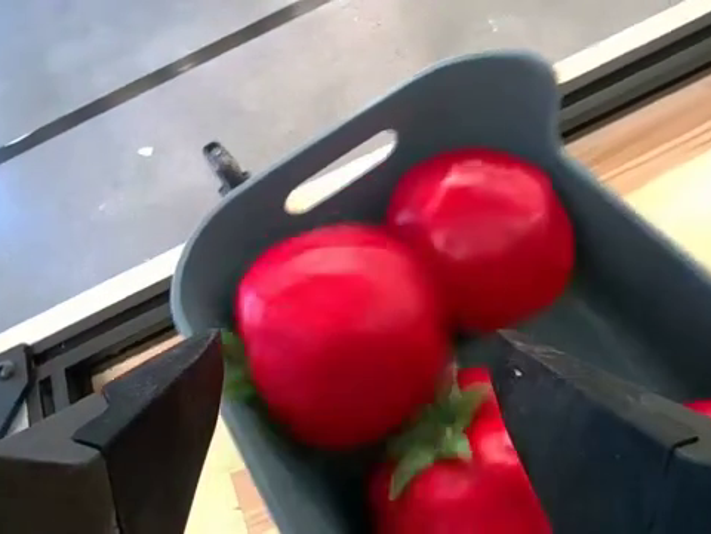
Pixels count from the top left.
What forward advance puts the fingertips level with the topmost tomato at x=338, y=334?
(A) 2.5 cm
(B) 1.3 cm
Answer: (A) 2.5 cm
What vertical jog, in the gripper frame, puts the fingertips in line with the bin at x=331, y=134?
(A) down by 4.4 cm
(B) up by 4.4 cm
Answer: (B) up by 4.4 cm
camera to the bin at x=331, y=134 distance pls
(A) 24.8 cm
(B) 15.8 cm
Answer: (B) 15.8 cm
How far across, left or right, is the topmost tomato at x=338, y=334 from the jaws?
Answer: left by 0.5 cm
